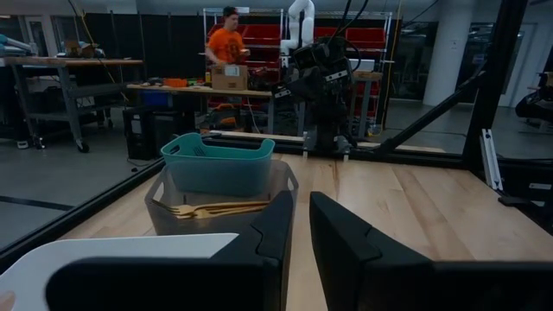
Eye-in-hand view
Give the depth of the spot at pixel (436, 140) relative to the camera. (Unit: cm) ~362.4 cm
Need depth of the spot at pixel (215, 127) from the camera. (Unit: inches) ~104.7 in
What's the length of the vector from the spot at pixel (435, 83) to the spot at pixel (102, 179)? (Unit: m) ~5.226 m
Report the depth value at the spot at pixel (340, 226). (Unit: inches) ~2.9 in
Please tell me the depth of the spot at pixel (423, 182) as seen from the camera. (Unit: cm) ~60.7 cm
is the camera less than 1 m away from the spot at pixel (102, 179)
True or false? false
